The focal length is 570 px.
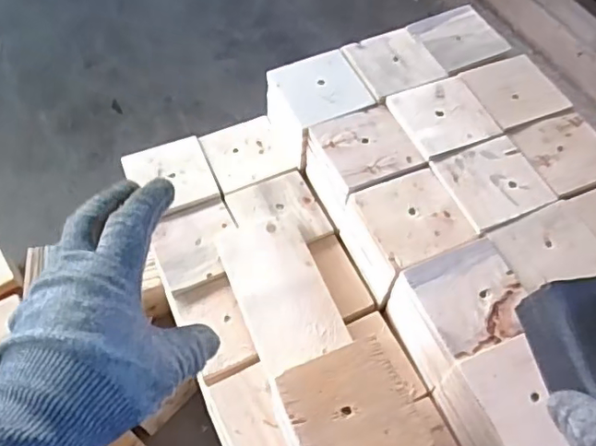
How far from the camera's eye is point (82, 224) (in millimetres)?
340

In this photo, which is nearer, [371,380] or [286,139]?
[371,380]

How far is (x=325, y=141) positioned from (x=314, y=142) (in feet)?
0.04

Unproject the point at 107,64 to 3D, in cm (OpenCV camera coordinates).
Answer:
(-39.1, -32.7, 117.1)

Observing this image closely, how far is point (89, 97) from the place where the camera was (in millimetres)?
1122

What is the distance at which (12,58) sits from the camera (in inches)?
47.49

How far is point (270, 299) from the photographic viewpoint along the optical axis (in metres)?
0.55

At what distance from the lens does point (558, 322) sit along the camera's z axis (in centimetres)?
32.7

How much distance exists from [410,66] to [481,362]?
0.34 meters

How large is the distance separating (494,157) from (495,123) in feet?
0.15

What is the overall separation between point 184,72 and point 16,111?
335mm

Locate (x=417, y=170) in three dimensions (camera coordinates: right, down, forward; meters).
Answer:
(0.118, -0.052, 0.562)

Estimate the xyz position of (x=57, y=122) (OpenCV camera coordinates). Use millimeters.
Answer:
(-458, -193, 1088)

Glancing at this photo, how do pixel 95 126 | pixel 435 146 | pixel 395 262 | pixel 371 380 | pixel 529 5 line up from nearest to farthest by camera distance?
pixel 371 380, pixel 395 262, pixel 435 146, pixel 95 126, pixel 529 5

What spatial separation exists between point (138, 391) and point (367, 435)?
0.577 ft

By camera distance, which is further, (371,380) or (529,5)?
(529,5)

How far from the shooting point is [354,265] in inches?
23.27

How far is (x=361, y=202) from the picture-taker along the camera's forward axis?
536mm

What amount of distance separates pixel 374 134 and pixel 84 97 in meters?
0.75

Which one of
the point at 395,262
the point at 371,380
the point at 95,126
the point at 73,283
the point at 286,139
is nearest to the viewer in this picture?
the point at 73,283

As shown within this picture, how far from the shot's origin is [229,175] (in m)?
0.64

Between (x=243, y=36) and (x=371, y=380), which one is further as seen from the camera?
(x=243, y=36)

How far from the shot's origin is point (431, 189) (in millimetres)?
551
